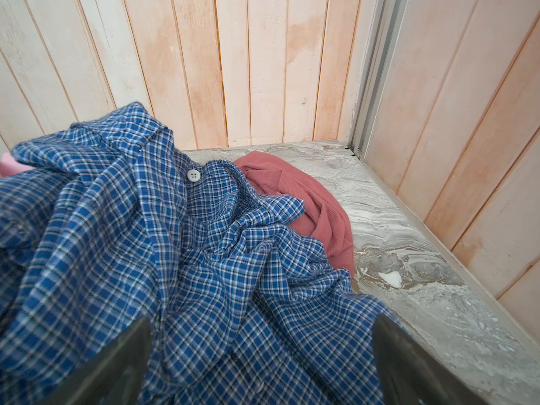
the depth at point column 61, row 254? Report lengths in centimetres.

It's roughly 9.2 cm from the lens.

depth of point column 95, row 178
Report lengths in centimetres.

The depth is 11.7 cm.

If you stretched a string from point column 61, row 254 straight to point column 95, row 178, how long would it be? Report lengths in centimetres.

It's about 4.1 cm.

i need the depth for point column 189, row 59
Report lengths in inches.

Around 15.4 in.

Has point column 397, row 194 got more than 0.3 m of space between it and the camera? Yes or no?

yes

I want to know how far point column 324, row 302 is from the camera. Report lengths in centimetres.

The depth is 18.0 cm.

